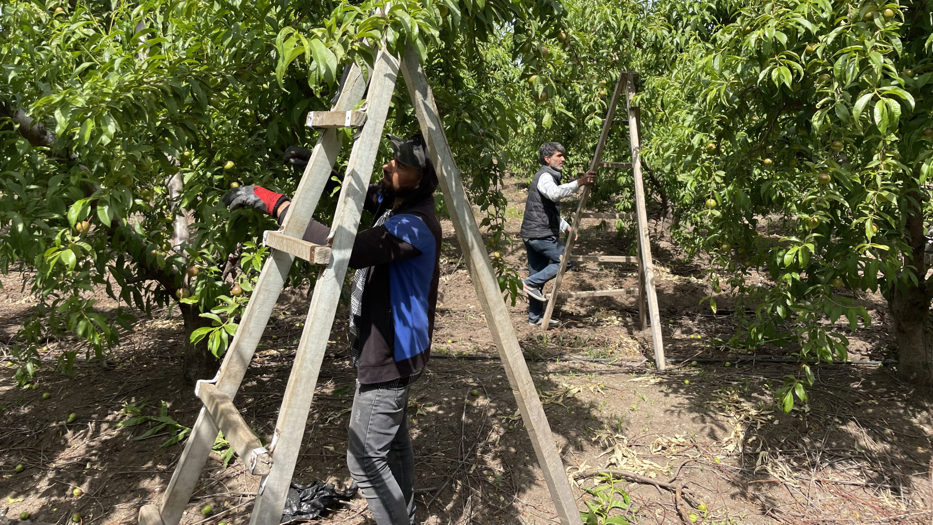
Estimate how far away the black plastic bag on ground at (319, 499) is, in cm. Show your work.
Opposite edges: (285, 501), (355, 493)
True span ≈ 33.6 cm
Span in pixels = √((355 − 285)² + (501 − 493)²) = 70 px
Focal length ≈ 620 px
Distance from the camera = focal length × true span / span in pixels = 620 × 33.6 / 70 = 297.6 cm
